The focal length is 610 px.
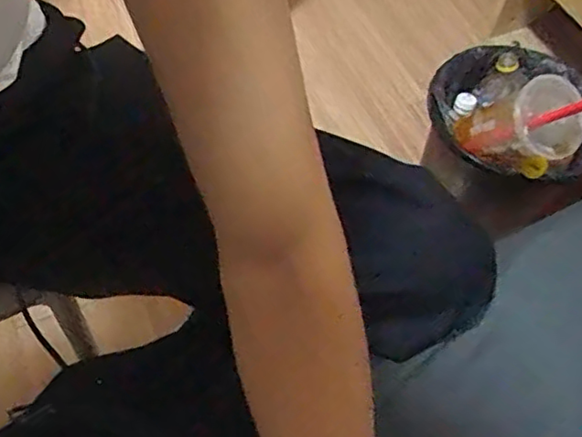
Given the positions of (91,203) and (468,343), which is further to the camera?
(468,343)

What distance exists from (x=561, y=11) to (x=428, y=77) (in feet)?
1.069

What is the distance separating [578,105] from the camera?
0.698m

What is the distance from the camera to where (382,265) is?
48.1 cm

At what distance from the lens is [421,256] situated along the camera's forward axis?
1.589 ft

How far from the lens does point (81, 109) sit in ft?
1.683

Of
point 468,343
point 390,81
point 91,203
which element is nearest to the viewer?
point 91,203

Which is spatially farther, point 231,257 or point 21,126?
point 21,126

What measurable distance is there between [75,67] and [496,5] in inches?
43.92

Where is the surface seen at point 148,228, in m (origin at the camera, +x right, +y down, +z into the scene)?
(-0.126, 0.009, 0.534)

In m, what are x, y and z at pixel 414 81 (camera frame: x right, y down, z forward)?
(0.256, -0.282, 1.273)

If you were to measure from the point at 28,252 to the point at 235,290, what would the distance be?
271mm

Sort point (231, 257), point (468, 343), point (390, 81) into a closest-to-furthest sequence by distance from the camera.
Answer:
point (231, 257), point (468, 343), point (390, 81)

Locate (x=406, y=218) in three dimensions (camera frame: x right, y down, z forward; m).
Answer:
(0.094, 0.000, 0.498)

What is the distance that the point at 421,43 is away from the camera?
1278mm

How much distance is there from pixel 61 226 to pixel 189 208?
0.387 ft

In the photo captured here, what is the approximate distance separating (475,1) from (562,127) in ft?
2.531

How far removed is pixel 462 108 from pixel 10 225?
68.3 cm

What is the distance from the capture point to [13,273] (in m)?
0.530

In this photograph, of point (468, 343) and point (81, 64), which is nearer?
point (81, 64)

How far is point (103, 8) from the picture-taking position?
53.9 cm

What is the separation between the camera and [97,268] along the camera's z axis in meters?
0.542

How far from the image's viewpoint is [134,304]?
89.3 centimetres
